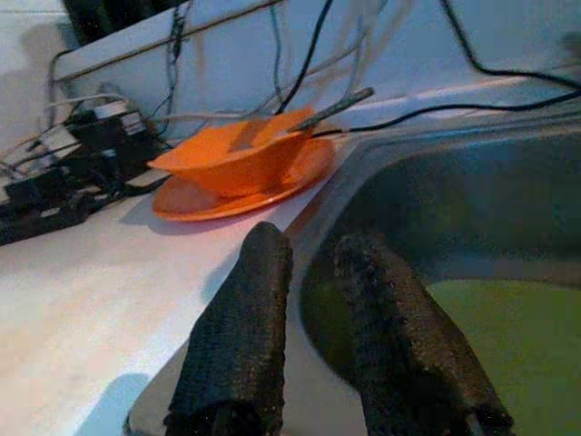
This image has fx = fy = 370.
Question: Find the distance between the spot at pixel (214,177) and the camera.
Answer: Looks like 350 mm.

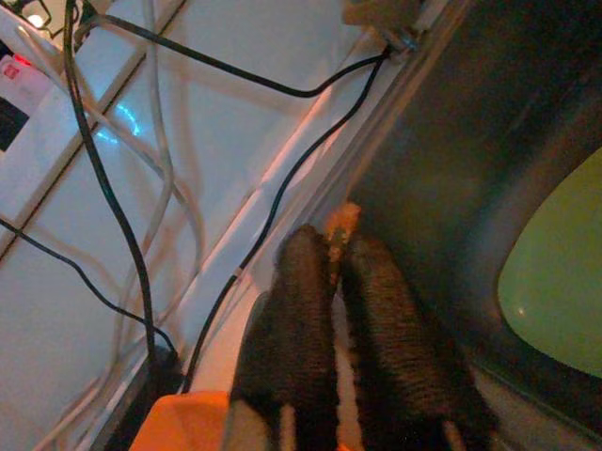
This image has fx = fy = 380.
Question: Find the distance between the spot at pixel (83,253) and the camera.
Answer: Looks like 364 mm.

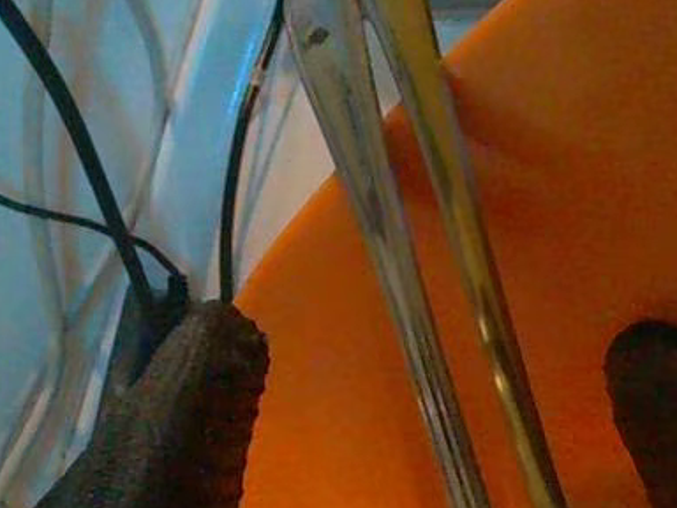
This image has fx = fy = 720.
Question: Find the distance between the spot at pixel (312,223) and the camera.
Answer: Looks like 110 mm.

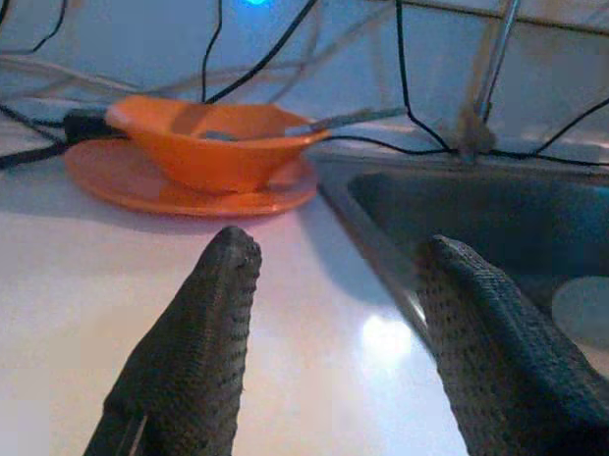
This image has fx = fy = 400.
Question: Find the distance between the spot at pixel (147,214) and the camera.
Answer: Looks like 300 mm.

